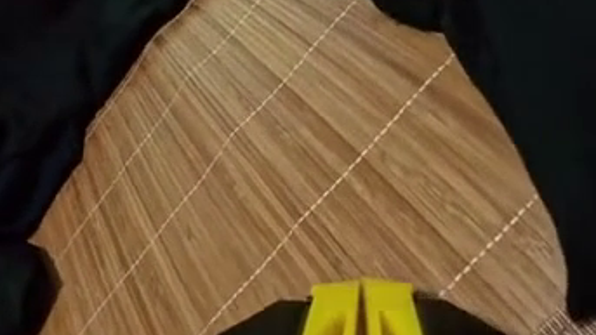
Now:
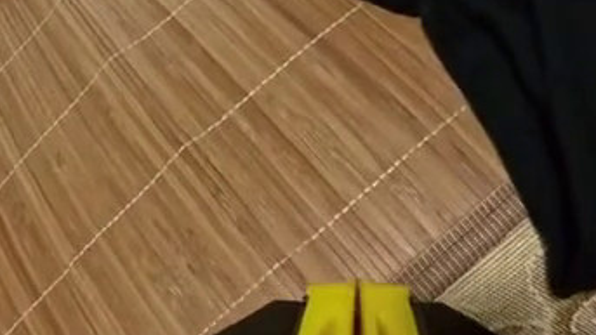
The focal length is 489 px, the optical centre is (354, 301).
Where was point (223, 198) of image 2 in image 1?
[340, 266]
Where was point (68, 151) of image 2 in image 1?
[197, 225]
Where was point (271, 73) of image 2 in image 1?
[382, 129]
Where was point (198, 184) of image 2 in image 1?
[316, 252]
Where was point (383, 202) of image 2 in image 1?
[507, 258]
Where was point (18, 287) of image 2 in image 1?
out of view
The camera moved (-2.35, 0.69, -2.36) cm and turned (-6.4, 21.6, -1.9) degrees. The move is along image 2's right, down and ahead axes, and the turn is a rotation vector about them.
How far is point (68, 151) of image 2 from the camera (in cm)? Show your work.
Same point in image 1: (197, 225)
Lens distortion: too large to triangulate
Depth ~ 23.7 cm
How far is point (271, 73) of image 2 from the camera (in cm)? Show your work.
Same point in image 1: (382, 129)
Lens distortion: too large to triangulate
Depth ~ 22.5 cm
